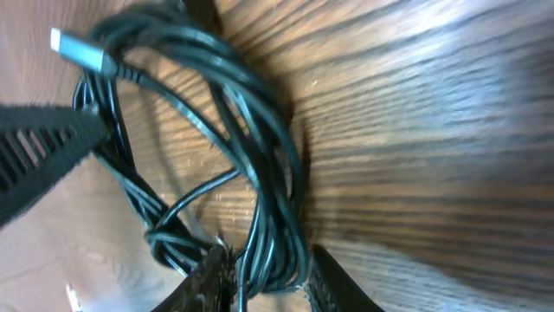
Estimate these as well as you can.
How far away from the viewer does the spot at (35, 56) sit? 12.8 in
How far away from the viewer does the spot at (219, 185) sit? 5.6 in
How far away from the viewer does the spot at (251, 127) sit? 4.0 in
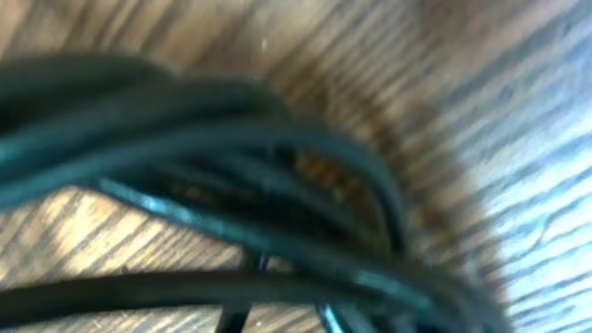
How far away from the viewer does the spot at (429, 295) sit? 3.2 in
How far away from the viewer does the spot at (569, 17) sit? 3.2 in
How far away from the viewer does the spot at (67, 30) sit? 4.0 in
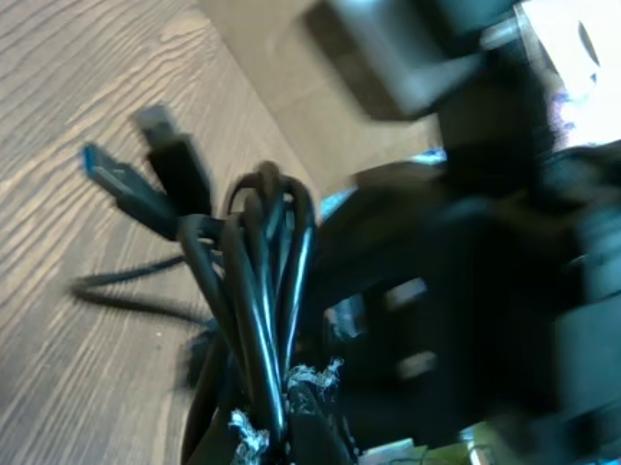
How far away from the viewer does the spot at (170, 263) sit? 14.8 in
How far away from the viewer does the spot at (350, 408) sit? 5.3 in
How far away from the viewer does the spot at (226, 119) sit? 25.3 in
